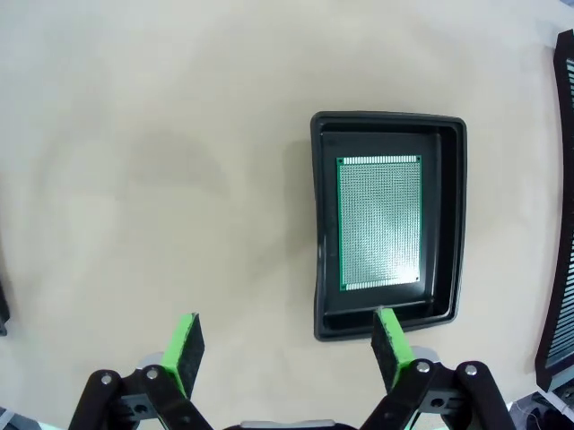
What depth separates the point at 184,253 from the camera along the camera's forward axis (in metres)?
0.276

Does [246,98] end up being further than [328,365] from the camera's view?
No

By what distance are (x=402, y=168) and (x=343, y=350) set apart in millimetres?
186

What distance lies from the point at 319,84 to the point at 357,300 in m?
0.199

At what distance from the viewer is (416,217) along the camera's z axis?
11.19 inches

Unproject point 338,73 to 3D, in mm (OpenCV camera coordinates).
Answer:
(44, -127, 259)

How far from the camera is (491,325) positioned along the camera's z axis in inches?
12.44

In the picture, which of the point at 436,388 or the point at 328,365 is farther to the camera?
the point at 328,365

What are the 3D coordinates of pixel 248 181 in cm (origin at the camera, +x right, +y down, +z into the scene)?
(-3.2, -3.1, 27.0)

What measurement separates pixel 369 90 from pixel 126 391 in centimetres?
27.6

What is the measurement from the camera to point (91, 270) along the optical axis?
0.272 meters

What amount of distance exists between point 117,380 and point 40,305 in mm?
281

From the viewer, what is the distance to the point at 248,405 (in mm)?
309

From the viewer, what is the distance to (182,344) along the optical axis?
11.6cm

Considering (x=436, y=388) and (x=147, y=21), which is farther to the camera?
(x=147, y=21)

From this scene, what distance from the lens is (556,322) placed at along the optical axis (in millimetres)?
304

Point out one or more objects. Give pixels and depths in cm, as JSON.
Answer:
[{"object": "board", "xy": [380, 223], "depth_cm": 28.3}]

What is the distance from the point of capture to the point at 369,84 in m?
0.262
